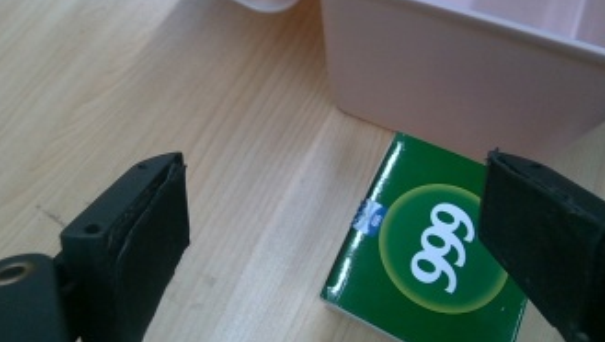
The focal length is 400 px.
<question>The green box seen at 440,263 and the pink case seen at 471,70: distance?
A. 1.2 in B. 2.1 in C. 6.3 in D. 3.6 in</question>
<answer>D. 3.6 in</answer>
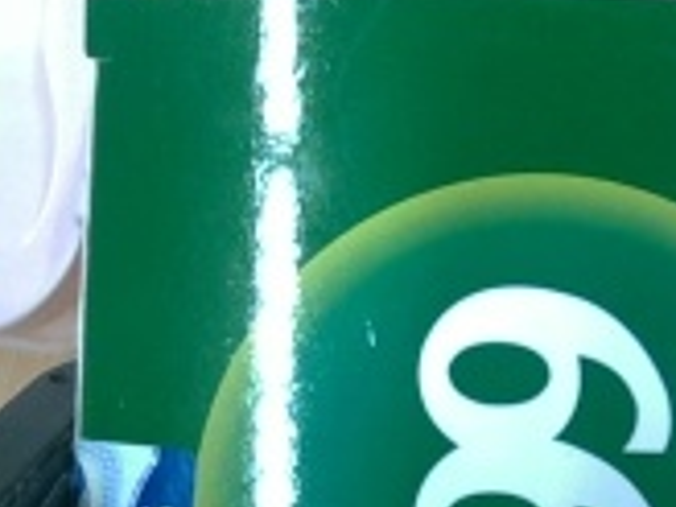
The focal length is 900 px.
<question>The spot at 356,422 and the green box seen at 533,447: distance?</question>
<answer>0.6 in.</answer>
